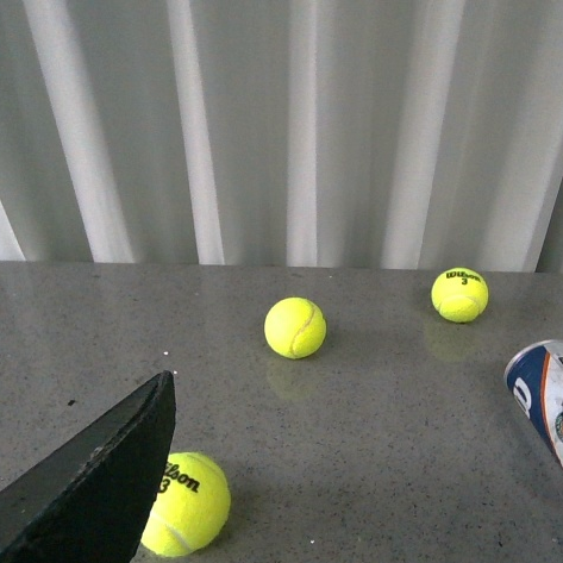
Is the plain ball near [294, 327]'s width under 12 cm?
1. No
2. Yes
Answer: 2.
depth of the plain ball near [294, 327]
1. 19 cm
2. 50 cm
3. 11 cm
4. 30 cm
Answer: 2.
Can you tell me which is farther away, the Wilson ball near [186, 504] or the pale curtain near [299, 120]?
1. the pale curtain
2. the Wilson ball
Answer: 1.
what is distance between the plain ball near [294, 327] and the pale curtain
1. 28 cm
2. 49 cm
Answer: 1.
